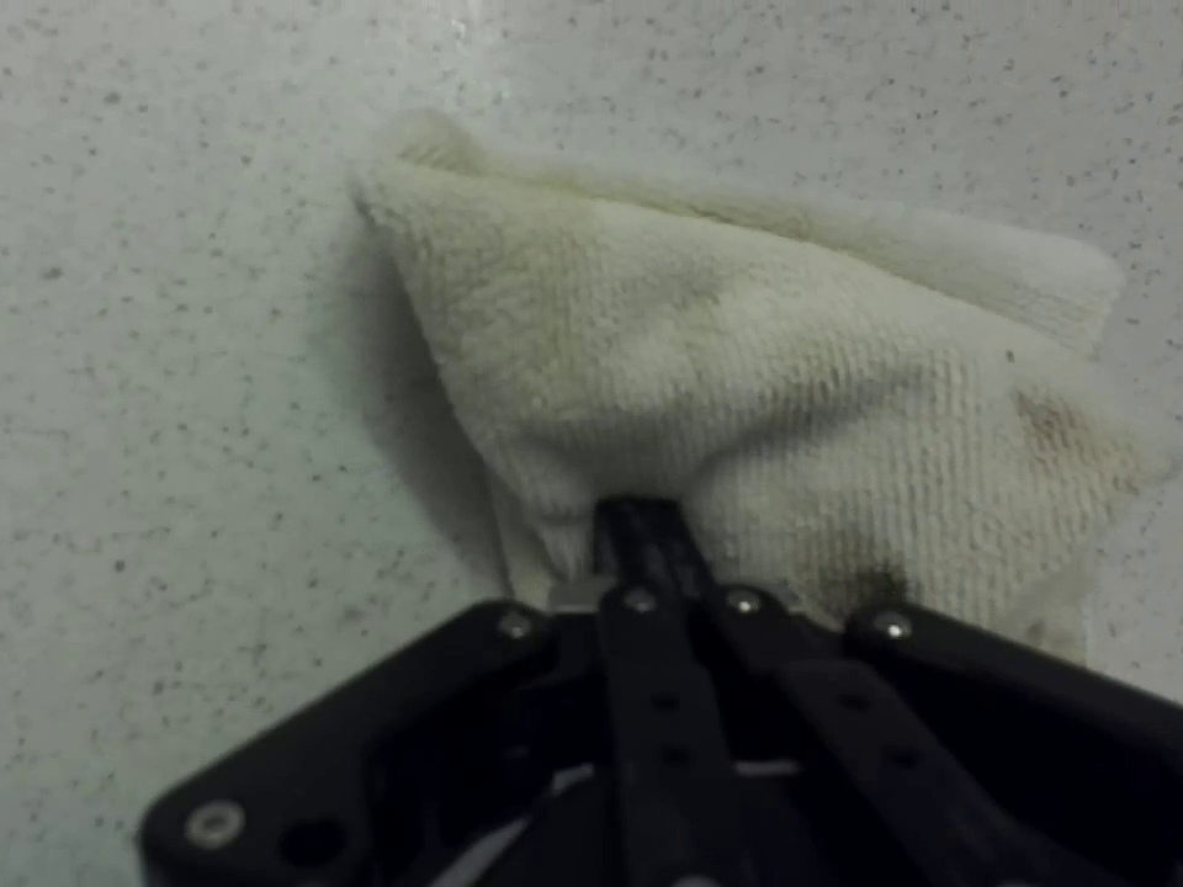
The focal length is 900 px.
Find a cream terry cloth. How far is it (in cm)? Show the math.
Location: (747, 309)
Endpoints: (427, 345), (1148, 489)
Size in pixels = √((1148 - 427)² + (489 - 345)²) = 735 px
True size ≈ 12.3 cm
Distance from the camera = focal length · true size / size in pixels = 900 · 12.3 / 735 = 15.1 cm
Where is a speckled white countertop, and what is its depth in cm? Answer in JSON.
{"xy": [20, 494], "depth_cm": 16.8}
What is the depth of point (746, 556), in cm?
15.6
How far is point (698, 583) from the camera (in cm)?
13.6
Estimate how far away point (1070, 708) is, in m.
0.10
